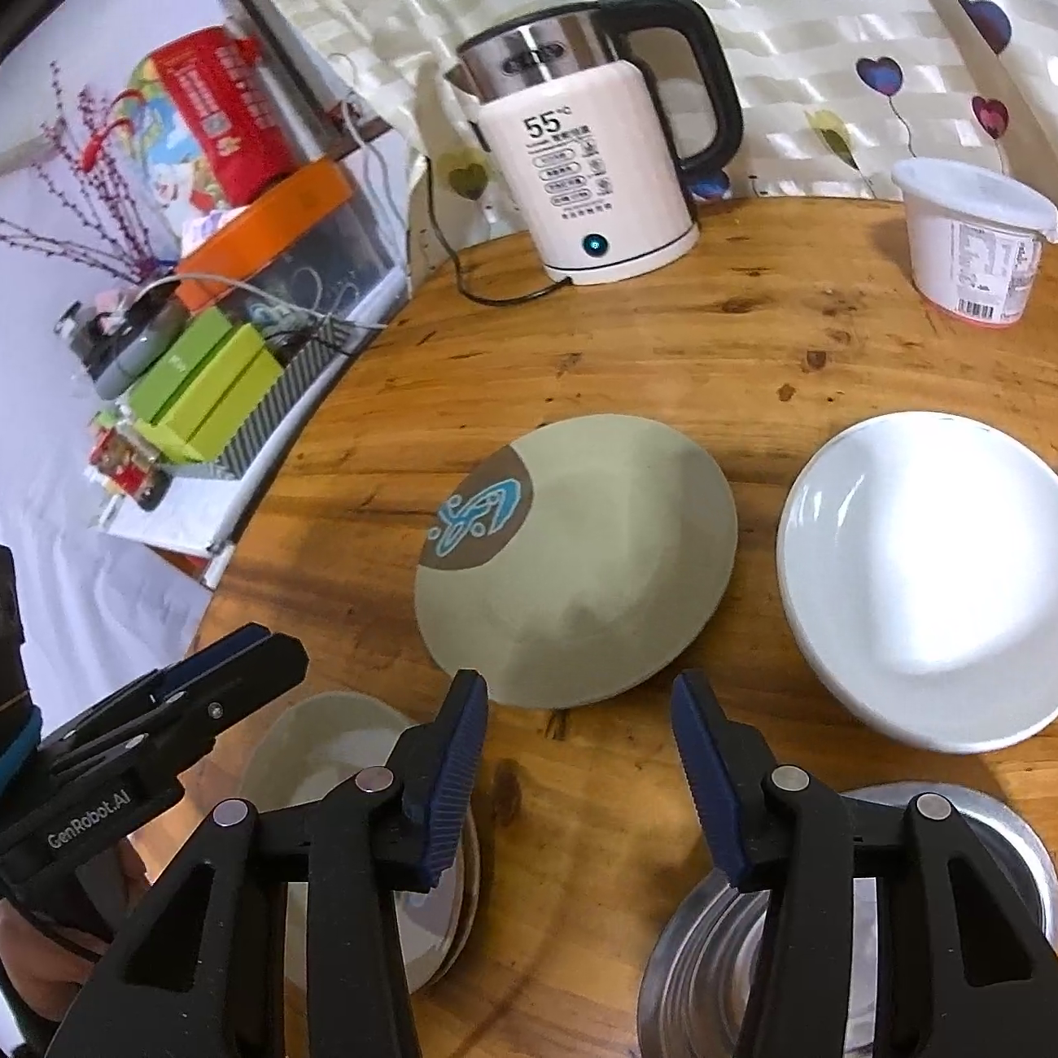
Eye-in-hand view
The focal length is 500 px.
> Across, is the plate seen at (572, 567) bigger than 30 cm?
no
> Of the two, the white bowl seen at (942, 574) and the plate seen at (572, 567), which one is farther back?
the plate
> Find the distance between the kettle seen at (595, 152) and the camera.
27.2 cm
